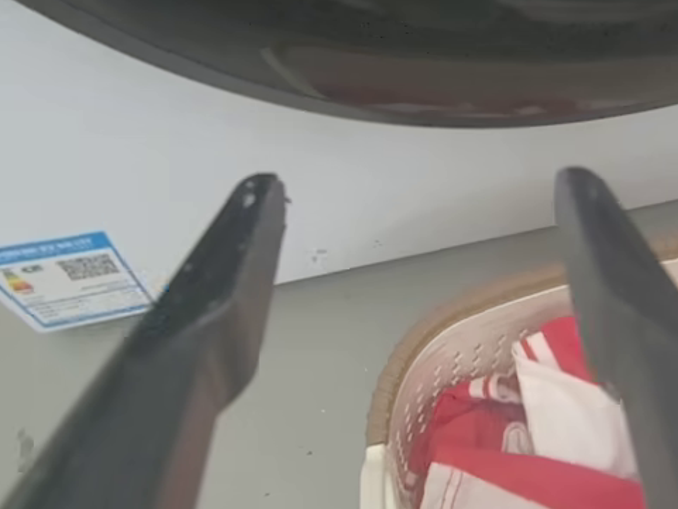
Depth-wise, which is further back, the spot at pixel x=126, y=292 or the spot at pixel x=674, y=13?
spot at pixel x=126, y=292
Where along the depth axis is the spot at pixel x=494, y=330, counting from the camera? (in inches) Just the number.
14.8
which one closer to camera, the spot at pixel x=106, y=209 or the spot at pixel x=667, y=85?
spot at pixel x=667, y=85
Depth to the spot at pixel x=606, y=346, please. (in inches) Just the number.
3.1
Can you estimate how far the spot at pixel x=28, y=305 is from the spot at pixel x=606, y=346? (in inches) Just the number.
18.4
